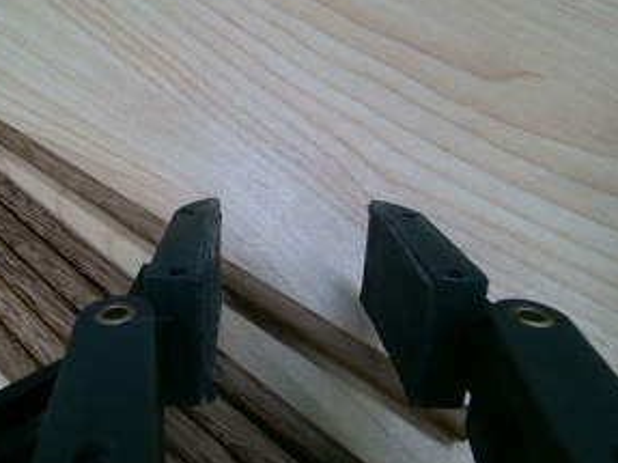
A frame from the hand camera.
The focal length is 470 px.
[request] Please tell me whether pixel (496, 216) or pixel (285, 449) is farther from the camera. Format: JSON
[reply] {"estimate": "pixel (496, 216)"}
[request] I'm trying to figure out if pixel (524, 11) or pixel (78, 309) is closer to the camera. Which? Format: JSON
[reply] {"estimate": "pixel (78, 309)"}
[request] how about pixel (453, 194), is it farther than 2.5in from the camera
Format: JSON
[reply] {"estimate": true}
